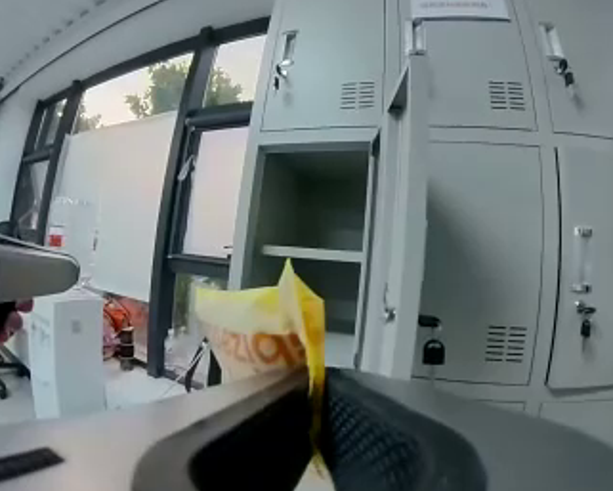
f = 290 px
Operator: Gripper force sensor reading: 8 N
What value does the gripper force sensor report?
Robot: 8 N
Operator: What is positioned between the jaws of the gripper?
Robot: A crinkled packet with printed lettering is held between the gripper's jaws.
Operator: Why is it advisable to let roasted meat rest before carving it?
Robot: Resting allows the juices to redistribute, so that the meat remains moist when it is carved.
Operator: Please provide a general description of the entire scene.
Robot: A gripper holds a yellow and white packet in front of a bank of light grey metal lockers, one of which stands open and has a shelf inside. To the left are dark-framed windows with pale coverings, and a white cabinet stands on the floor nearby.
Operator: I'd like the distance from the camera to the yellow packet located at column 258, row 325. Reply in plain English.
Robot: Seen from the camera, the yellow packet located at column 258, row 325 lies at a depth of 0.11 m.
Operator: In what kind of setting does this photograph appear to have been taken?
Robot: The photograph appears to have been taken indoors, in a room furnished with metal lockers beside large windows.
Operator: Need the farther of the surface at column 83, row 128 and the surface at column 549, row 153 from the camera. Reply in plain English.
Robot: Seen from the camera, of the surface at column 83, row 128 and the surface at column 549, row 153 the further one is the surface at column 83, row 128.
